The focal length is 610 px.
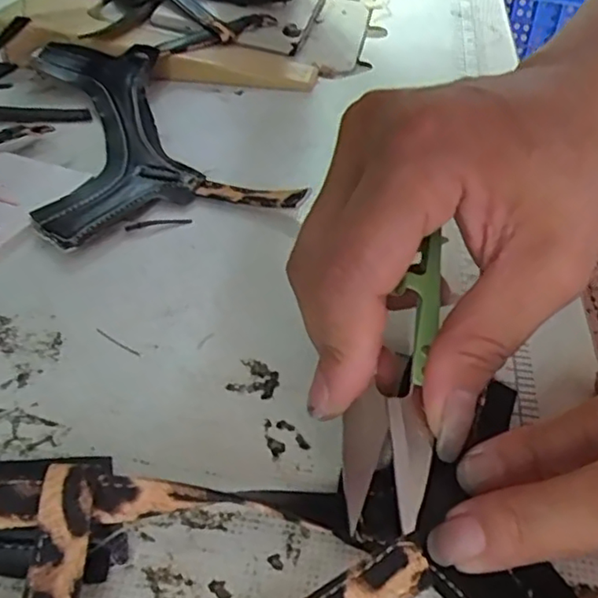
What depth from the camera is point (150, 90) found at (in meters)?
0.359

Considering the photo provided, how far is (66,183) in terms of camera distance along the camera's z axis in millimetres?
281

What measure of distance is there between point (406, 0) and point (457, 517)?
477 millimetres

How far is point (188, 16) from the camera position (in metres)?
0.405

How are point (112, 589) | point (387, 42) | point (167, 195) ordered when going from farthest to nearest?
1. point (387, 42)
2. point (167, 195)
3. point (112, 589)

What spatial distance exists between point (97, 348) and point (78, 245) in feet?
0.182

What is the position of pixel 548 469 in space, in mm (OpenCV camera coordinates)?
(62, 43, 153)

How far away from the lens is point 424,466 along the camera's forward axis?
16.6cm

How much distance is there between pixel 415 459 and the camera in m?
0.166

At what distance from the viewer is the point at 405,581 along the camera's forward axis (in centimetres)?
13.3

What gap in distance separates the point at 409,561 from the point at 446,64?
36.1cm

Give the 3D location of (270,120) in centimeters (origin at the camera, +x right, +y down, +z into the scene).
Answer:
(-1.7, -10.4, 35.6)

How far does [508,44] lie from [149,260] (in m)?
0.330

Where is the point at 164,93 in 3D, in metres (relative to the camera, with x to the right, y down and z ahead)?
(-0.080, -0.122, 0.363)

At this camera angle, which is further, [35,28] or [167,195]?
[35,28]

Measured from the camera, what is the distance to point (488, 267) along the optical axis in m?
0.167

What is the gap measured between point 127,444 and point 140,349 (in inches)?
1.53

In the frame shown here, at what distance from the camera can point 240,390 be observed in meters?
0.196

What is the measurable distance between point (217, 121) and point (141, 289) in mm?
151

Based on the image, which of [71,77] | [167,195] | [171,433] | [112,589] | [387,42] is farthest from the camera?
[387,42]

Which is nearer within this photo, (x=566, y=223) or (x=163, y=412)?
(x=566, y=223)

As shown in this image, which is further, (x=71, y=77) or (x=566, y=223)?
(x=71, y=77)

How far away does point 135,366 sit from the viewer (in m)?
0.204
